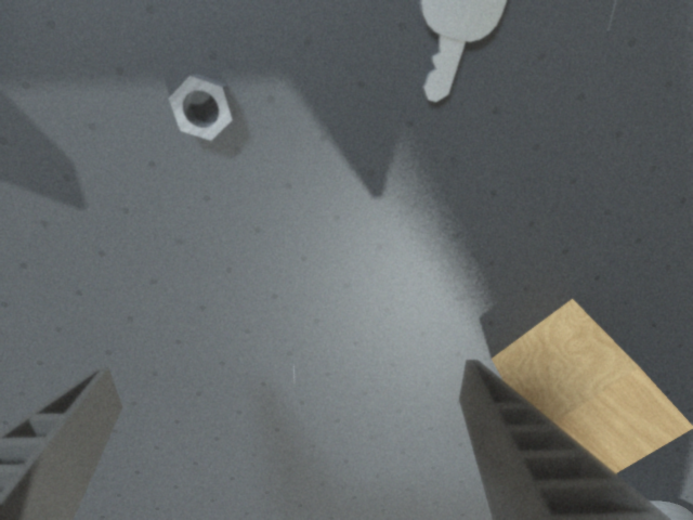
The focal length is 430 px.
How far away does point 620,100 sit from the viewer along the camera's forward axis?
143mm

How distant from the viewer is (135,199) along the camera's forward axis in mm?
148

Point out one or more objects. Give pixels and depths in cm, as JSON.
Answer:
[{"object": "cube", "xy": [590, 388], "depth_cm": 14.8}, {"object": "nut", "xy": [187, 115], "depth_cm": 13.1}, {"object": "key", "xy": [454, 36], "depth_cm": 12.8}]

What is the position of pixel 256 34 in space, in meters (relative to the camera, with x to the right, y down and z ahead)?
(-0.027, -0.066, 0.127)

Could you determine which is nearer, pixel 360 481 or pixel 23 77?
pixel 23 77

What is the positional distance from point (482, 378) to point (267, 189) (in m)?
0.091

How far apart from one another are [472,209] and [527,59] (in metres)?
0.051

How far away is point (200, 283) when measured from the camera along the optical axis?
0.164 meters

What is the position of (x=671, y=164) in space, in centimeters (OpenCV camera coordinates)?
(11.5, -3.4, 15.4)

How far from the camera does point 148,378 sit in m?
0.183

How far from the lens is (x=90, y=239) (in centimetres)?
15.3

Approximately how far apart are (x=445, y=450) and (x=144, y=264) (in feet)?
0.537

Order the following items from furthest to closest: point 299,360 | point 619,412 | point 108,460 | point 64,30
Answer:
point 108,460 > point 299,360 > point 619,412 > point 64,30

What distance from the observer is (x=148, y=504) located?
0.720 feet

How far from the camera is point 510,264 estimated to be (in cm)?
16.9

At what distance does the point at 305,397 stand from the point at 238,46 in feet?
0.462

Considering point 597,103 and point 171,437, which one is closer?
point 597,103

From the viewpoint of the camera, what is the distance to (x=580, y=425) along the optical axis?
15.1cm
